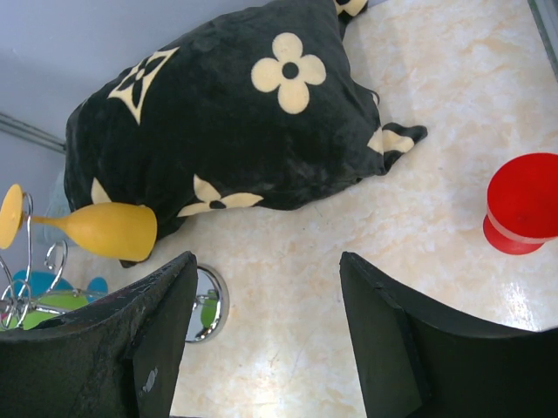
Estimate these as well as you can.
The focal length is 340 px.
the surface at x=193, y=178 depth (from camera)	0.531 metres
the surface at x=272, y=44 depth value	0.468 metres
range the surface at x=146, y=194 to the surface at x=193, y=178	0.108 metres
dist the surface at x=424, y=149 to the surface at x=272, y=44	0.278 metres
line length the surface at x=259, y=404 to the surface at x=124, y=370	0.558 metres
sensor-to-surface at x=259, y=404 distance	0.558 metres
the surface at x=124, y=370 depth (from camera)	0.076 metres
